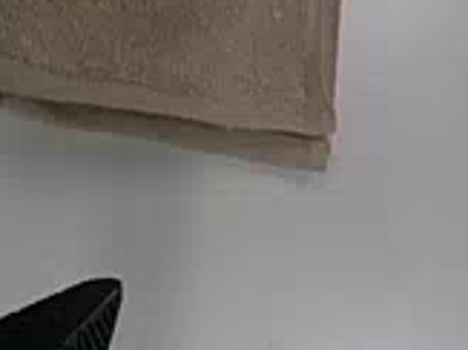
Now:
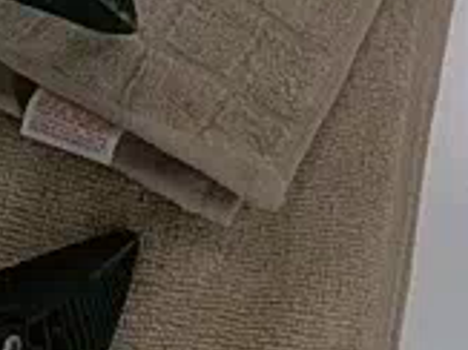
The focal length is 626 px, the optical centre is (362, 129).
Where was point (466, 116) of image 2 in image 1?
out of view
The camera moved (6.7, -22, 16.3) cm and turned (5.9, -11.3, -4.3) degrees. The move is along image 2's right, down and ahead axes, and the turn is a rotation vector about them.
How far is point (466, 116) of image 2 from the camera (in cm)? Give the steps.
Same point in image 1: out of view, so can't triangulate
Estimated depth ≈ 26.5 cm
